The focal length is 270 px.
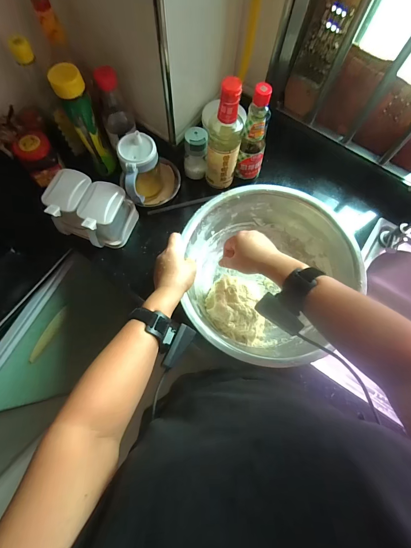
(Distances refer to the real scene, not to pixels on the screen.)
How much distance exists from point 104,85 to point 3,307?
1.593ft

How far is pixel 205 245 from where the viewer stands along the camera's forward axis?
0.577m

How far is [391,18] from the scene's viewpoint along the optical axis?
0.488 metres

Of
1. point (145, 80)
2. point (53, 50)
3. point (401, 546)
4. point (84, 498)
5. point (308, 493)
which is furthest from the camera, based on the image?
point (145, 80)

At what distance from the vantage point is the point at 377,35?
515 millimetres

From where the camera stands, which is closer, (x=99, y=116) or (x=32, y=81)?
(x=32, y=81)

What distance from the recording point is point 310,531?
146 mm

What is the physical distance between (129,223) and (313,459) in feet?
1.761

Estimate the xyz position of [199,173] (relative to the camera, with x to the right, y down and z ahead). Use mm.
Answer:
(-13, -239, 641)

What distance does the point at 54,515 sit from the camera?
210 mm

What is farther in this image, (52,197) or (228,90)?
(52,197)

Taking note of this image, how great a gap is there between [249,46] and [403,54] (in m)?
0.274

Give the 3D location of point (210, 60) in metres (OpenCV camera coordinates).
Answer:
(0.010, -0.428, 0.542)

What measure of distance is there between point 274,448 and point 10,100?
734 millimetres

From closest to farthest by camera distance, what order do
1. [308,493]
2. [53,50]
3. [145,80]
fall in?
[308,493] < [53,50] < [145,80]

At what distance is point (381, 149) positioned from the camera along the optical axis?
24.41 inches

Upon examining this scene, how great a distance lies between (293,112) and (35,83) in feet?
1.858

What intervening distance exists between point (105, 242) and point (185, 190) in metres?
0.263

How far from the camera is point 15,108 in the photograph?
0.548 meters

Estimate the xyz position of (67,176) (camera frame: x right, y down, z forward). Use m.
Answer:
(-0.275, -0.195, 0.539)

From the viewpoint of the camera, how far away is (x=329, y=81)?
1.862 ft

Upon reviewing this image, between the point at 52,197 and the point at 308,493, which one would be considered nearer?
the point at 308,493

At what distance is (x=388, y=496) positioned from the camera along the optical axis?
0.485 feet
